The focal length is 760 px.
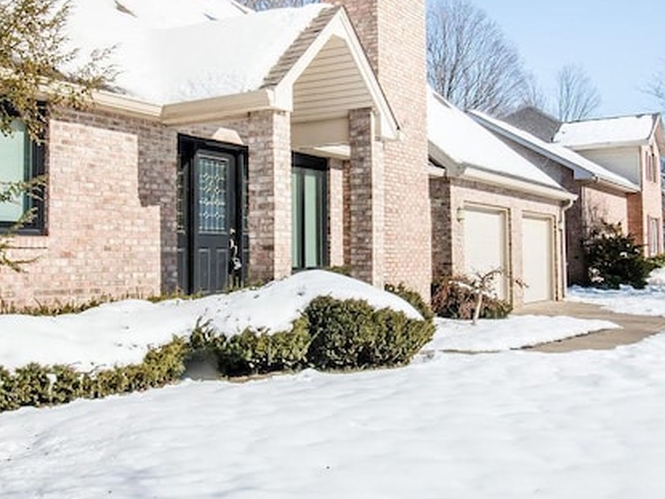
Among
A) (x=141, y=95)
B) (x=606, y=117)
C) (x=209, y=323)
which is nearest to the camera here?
(x=209, y=323)

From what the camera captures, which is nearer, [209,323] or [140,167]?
[209,323]

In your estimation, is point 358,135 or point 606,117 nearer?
point 358,135

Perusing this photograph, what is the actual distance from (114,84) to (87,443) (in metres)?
5.21

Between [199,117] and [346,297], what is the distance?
2963 millimetres

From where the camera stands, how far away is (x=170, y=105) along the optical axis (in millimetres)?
9165

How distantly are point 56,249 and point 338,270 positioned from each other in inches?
164

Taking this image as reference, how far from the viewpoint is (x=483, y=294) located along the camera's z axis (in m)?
13.4

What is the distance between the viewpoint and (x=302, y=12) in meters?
10.1

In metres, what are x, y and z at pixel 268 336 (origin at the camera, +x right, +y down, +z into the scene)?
(-0.62, 0.83, 7.38)

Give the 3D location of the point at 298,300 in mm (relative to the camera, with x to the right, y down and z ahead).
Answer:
(-353, 532, 7943)

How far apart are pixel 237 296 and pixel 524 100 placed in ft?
130

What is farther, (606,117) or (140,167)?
(606,117)

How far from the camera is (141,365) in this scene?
6.61m

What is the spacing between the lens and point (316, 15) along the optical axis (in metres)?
10.1

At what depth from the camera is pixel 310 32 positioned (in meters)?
9.71

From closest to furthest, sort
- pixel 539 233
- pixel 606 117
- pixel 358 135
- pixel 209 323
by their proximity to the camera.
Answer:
pixel 209 323 → pixel 358 135 → pixel 539 233 → pixel 606 117

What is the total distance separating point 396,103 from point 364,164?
7.77 feet

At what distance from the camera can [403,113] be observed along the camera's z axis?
13.2 m

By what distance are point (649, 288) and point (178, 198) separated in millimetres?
19513

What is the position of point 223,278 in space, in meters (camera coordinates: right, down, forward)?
(-1.57, 0.41, 10.95)

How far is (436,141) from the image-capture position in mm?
14823

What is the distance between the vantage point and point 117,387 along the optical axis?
21.1 ft
